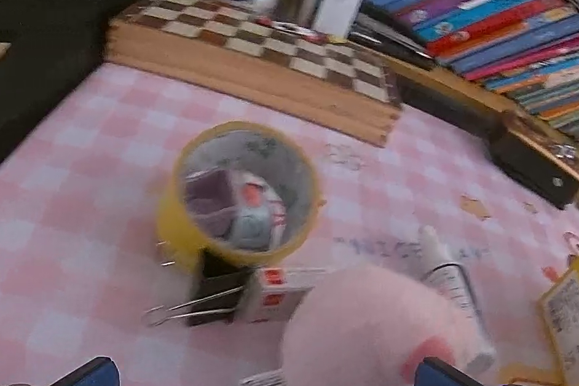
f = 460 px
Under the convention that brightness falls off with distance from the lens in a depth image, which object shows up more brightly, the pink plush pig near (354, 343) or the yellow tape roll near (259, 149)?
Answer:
the pink plush pig
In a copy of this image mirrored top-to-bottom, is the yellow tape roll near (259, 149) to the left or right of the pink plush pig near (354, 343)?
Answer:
left
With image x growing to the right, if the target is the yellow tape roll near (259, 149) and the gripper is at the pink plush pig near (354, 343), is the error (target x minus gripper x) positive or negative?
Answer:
negative
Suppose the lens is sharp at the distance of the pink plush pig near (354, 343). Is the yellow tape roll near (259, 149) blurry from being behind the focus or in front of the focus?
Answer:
behind the focus
